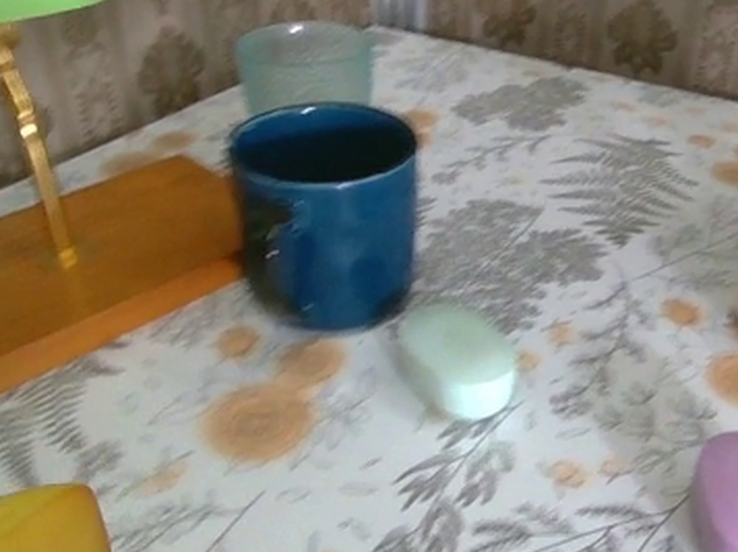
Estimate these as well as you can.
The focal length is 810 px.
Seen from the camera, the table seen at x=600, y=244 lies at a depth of 0.45 m.
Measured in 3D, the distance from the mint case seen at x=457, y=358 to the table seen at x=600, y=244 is 0.16 m.
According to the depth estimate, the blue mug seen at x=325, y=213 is 0.35 m from the camera.
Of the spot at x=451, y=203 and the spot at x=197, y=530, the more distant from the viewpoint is the spot at x=451, y=203.
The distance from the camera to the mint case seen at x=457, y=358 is 0.34 m.
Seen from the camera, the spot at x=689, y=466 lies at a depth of 0.32 m.
